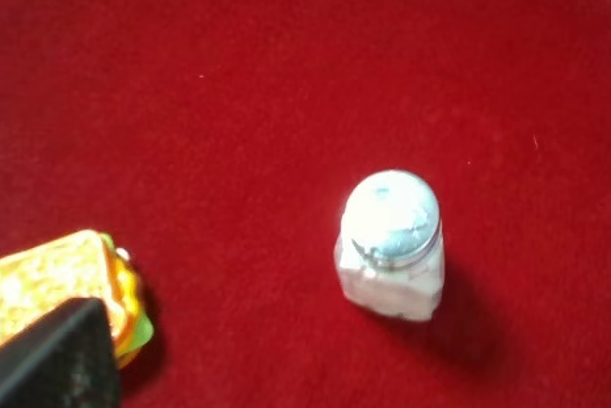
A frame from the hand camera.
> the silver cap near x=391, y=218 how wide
About 3.1 centimetres.
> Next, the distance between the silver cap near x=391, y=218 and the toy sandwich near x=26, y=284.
About 14.8 centimetres.
